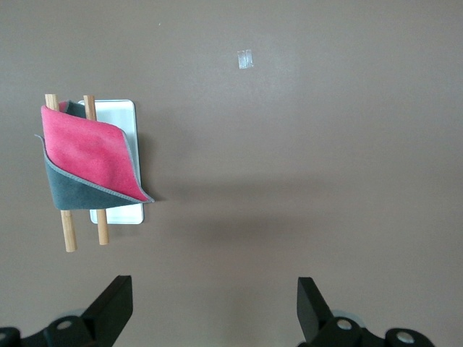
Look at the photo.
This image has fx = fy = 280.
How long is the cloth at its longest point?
It measures roughly 16.8 cm.
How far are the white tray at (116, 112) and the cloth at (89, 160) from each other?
That's roughly 13.4 cm.
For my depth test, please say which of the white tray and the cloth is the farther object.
I think the white tray.
